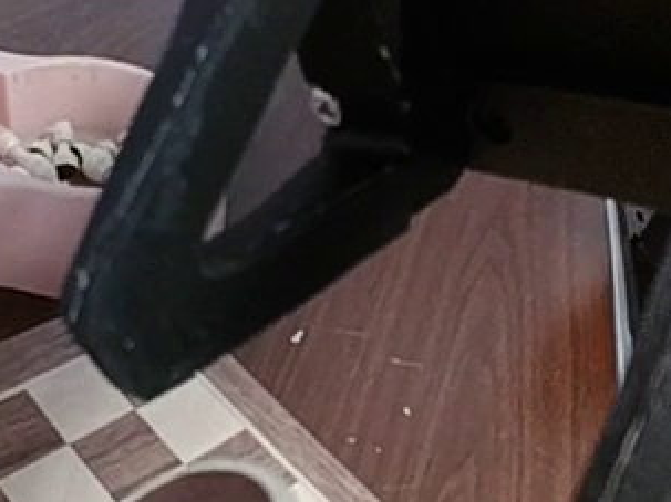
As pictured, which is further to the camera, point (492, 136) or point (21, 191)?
point (21, 191)

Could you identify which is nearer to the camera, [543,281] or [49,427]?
[49,427]

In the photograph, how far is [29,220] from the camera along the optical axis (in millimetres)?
312

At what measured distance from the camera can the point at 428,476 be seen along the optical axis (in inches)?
12.52

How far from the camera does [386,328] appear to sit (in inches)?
15.19

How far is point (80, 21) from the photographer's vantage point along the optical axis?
55.8 centimetres

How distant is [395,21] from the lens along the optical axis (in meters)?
0.103

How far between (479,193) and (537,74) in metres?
0.427

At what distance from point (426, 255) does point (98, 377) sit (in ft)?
0.758

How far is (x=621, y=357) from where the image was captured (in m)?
0.431

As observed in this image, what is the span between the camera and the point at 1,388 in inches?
10.09

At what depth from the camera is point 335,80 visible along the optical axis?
111 mm

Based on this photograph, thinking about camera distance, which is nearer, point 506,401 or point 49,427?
point 49,427

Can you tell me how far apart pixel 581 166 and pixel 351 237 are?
40 millimetres

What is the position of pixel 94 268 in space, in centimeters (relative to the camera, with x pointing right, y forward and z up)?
(-2.3, 7.0, -0.1)

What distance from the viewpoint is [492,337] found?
40.8 cm

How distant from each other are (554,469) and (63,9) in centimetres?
50.3

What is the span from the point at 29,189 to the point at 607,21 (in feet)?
0.887

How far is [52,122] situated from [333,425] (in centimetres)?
23.9

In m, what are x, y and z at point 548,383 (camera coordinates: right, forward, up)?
(0.117, 0.393, -0.071)

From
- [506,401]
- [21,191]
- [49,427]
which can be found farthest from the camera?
[506,401]

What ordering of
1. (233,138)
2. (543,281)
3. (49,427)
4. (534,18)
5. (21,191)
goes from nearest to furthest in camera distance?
(233,138) → (534,18) → (49,427) → (21,191) → (543,281)

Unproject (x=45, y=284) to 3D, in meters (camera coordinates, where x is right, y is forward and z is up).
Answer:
(-0.134, 0.328, -0.014)
